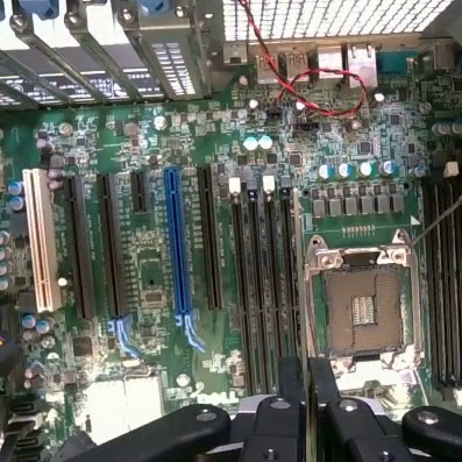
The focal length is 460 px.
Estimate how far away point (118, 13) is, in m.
0.177
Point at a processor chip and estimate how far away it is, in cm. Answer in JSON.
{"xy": [363, 297], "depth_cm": 30.3}
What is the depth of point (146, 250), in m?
0.293
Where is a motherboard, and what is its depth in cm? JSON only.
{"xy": [187, 244], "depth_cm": 29.4}
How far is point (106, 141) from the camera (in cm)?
28.7
